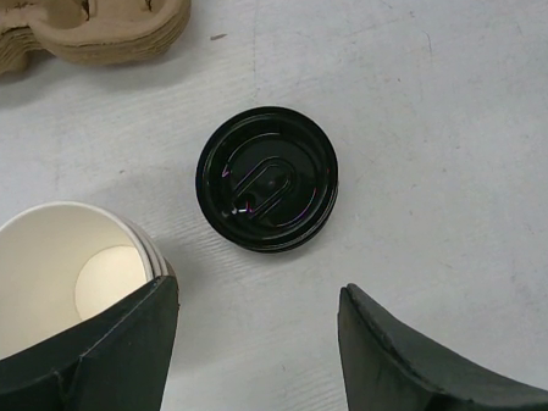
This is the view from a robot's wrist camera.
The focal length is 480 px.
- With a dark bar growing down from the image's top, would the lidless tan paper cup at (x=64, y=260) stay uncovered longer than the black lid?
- yes
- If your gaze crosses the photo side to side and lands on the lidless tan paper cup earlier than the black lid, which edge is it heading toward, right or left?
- right
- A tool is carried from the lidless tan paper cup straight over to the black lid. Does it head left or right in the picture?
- right
